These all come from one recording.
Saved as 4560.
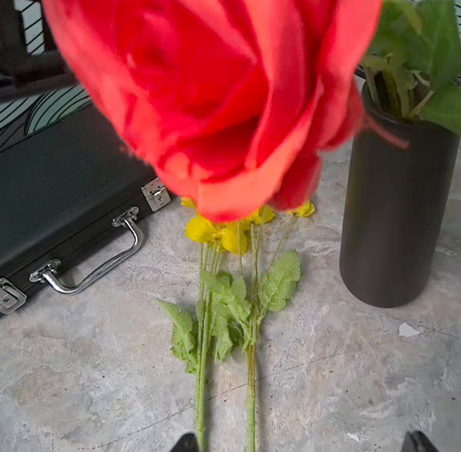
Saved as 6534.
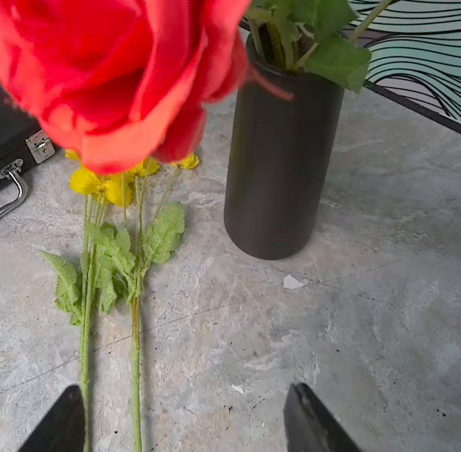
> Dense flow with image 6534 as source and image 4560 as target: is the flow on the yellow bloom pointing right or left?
Right.
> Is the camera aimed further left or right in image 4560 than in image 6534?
Left.
